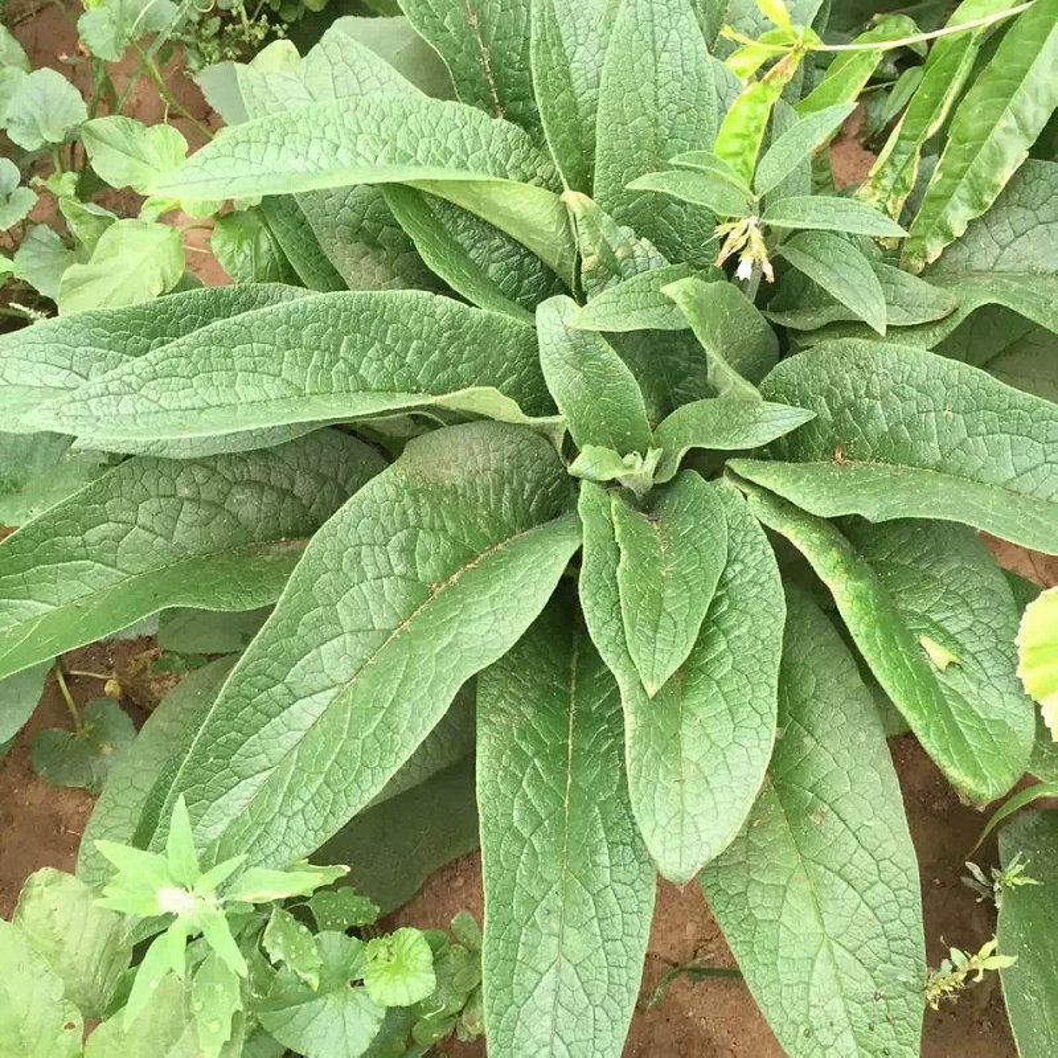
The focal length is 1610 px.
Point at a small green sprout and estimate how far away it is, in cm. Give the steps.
Position in the image: (962, 972)
Endpoints: (926, 993), (1013, 955)
Span in pixels = sqrt((1013 - 926)^2 + (993 - 955)^2) = 95 px
Physical span ≈ 4.8 cm
Depth = focal length * physical span / span in pixels = 1610 * 4.8 / 95 = 81.3 cm
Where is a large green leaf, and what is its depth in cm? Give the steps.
Position in the image: (316, 370)
Endpoints: (35, 418), (534, 343)
Span in pixels = sqrt((534 - 35)^2 + (418 - 343)^2) = 505 px
Physical span ≈ 22.4 cm
Depth = focal length * physical span / span in pixels = 1610 * 22.4 / 505 = 71.4 cm
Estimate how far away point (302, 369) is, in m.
0.71
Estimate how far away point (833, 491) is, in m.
0.72
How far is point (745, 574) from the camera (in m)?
0.72
